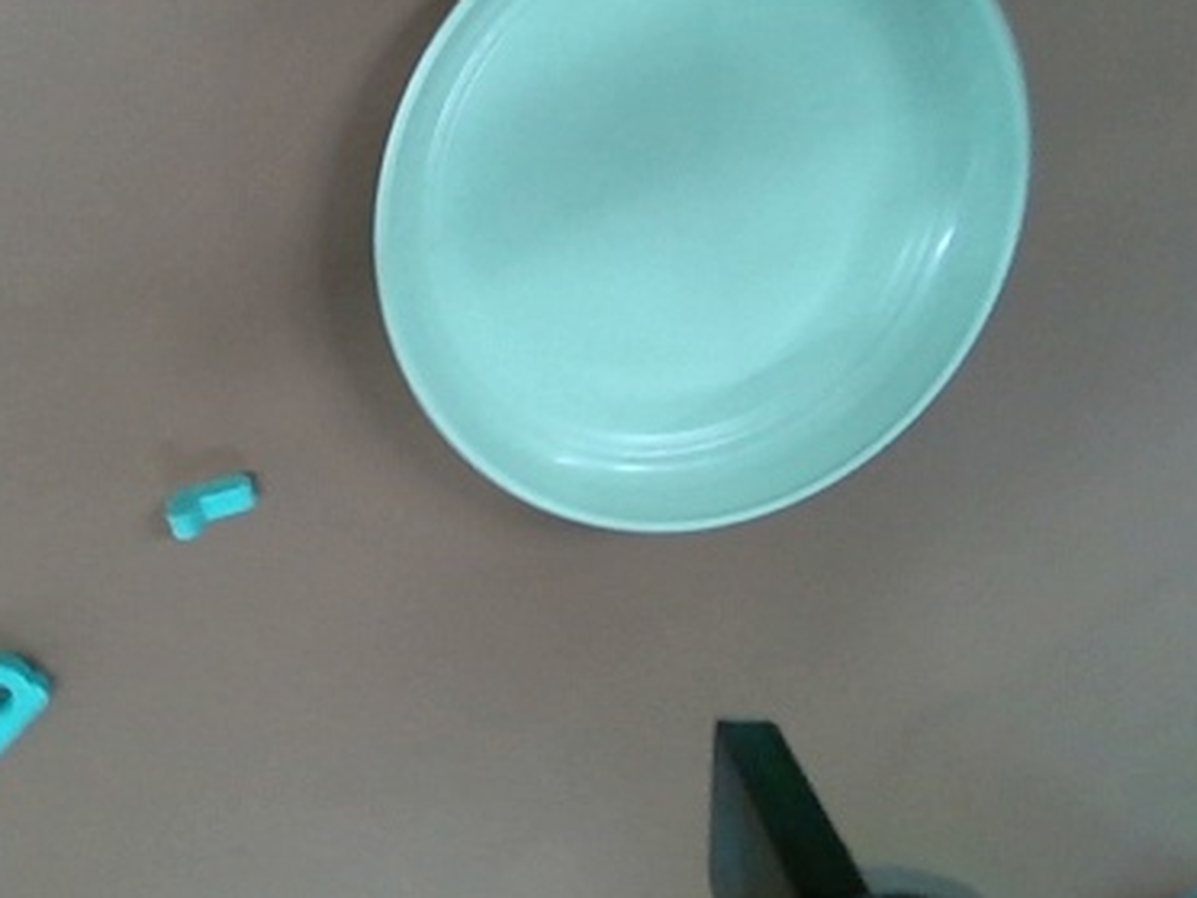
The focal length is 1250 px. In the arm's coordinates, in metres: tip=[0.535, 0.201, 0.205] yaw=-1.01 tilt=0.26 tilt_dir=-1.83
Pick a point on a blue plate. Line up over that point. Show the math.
Blue plate: pixel (703, 194)
Going straight down, the gripper lands at: (265, 285)
Error right in the picture ≈ 0.130 m
Error up in the picture ≈ 0.021 m
Picture right, in the arm's axes = (cos(yaw), sin(yaw)) = (cos(-1.01), sin(-1.01)) = (0.532, -0.847)
Picture up, in the arm's axes = (-sin(yaw), cos(yaw)) = (0.847, 0.532)
Move = error right × picture right + error up × picture up = 0.130 × (0.532, -0.847) + 0.021 × (0.847, 0.532) = (0.087, -0.099) m
Target = tip + move = (0.535, 0.201) + (0.087, -0.099) = (0.622, 0.102) m
Length of the move = √(0.087² + (-0.099)²) = 0.132 m
Lined up already (within 0.02 m)? 0.132 ≥ 0.02, so no
